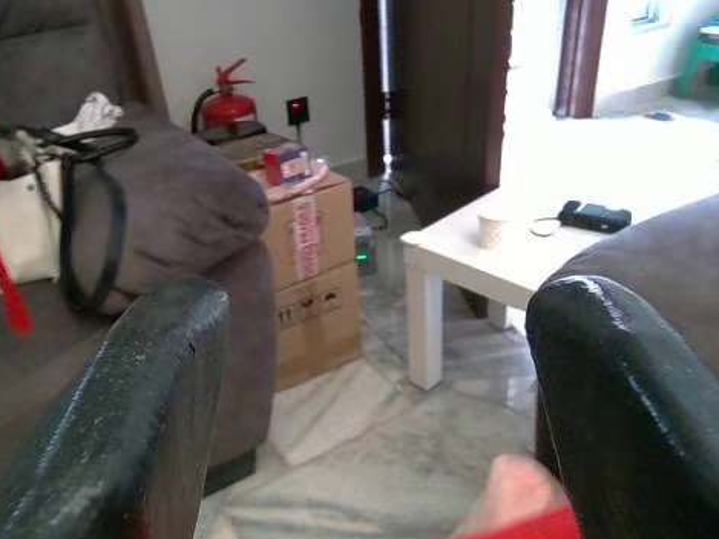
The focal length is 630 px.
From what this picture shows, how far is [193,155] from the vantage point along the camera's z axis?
0.896 meters

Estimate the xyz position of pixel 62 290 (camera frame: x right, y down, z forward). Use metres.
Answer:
(-0.408, 0.028, 0.836)

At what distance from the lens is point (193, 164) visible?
859mm

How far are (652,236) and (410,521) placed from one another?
1.981 ft

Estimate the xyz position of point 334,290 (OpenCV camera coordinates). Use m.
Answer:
(-0.049, 0.040, 1.231)

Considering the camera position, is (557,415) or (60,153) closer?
(557,415)

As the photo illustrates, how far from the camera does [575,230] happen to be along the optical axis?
1.077 m

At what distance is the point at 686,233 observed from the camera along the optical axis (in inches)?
24.62

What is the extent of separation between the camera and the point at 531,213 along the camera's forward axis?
114.1 cm

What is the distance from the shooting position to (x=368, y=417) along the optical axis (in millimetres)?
1189

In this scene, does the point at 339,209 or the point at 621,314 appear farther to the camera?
the point at 339,209

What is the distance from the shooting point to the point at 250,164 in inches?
46.43

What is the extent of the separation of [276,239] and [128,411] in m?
1.060

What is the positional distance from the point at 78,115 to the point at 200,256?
1.608 ft

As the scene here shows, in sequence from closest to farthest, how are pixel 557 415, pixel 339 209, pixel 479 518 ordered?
pixel 557 415 < pixel 479 518 < pixel 339 209

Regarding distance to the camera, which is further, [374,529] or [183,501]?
[374,529]

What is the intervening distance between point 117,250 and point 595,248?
0.560 metres

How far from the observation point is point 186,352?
74 millimetres

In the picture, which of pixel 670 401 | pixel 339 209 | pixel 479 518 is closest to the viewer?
pixel 670 401

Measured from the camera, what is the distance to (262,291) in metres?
0.920

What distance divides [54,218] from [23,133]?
0.207 metres

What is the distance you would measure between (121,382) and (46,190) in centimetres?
88.0

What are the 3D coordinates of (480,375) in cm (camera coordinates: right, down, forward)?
(24.3, 21.4, 127.0)
